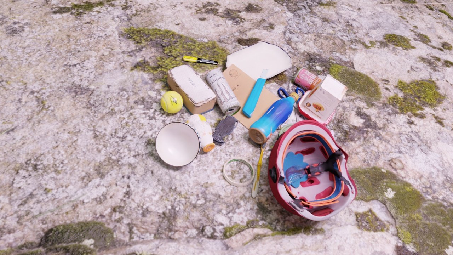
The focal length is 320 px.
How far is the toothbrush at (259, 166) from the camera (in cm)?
89.7
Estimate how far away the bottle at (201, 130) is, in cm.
90.2
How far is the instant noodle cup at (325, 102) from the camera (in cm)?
103.3
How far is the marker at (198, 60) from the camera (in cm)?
112.9
